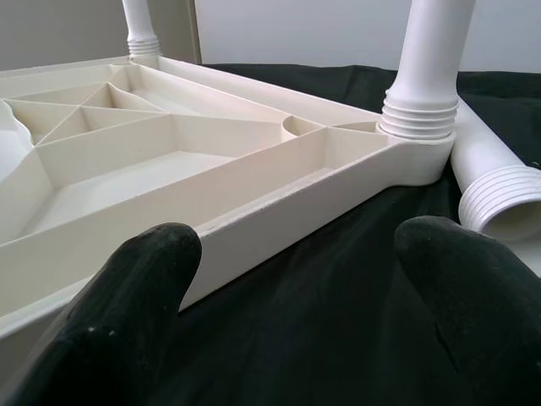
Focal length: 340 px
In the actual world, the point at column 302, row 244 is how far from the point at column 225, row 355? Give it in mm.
around 72 millimeters
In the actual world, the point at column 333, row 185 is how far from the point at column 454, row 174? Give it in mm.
around 106 millimeters
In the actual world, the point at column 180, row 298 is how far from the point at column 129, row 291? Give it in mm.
around 21 millimeters
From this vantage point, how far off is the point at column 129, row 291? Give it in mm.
around 64 millimeters
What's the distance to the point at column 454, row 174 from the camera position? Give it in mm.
around 227 millimeters
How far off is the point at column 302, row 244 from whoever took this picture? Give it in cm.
around 17.8 centimeters
